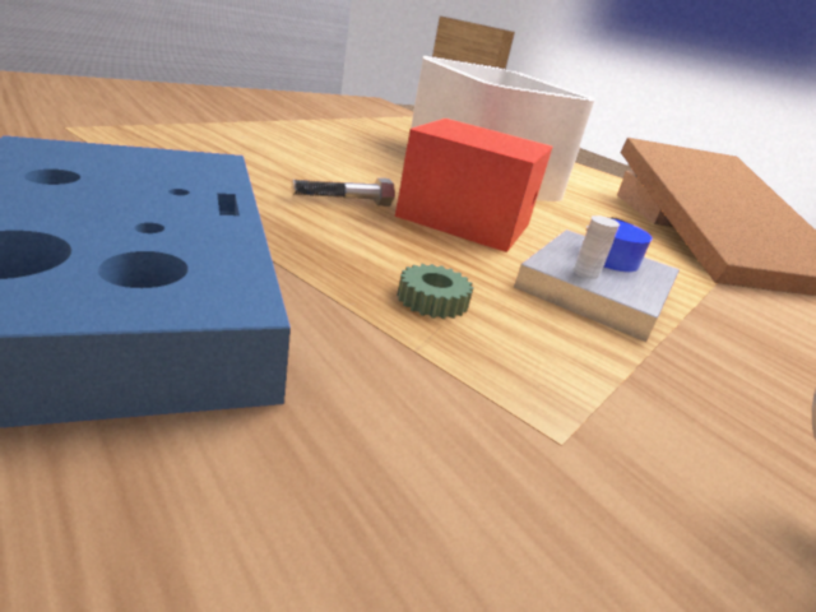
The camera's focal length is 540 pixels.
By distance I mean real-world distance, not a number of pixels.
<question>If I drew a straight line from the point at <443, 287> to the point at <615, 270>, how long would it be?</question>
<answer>0.097 meters</answer>
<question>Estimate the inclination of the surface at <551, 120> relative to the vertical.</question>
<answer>0 deg</answer>
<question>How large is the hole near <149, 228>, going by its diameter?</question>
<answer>0.010 meters</answer>
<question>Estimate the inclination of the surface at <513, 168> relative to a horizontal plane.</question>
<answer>90 deg</answer>
